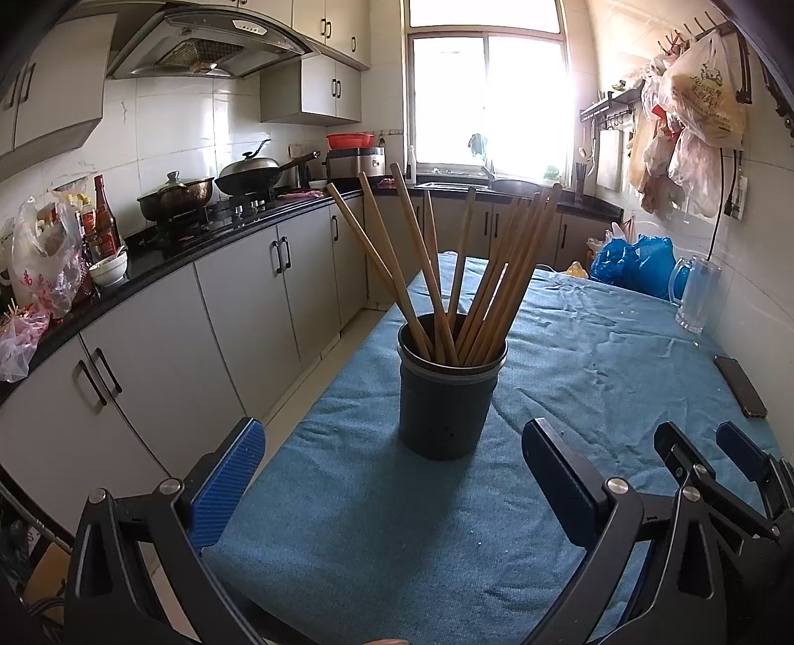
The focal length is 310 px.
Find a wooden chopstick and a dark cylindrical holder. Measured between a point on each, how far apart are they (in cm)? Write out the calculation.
Wooden chopstick: at (412, 223), depth ≈ 23.1 cm
Dark cylindrical holder: at (445, 402), depth ≈ 20.2 cm
Offset across the image ≈ 13.5 cm
Depth offset = 23.1 - 20.2 = 2.9 cm
Distance = √(offset across the image² + depth offset²) = √(13.5² + 2.9²) = 13.8 cm
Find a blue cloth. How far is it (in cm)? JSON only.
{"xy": [357, 538], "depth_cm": 17.6}
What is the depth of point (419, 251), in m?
0.231
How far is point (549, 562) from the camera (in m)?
0.147
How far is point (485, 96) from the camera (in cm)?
153.3
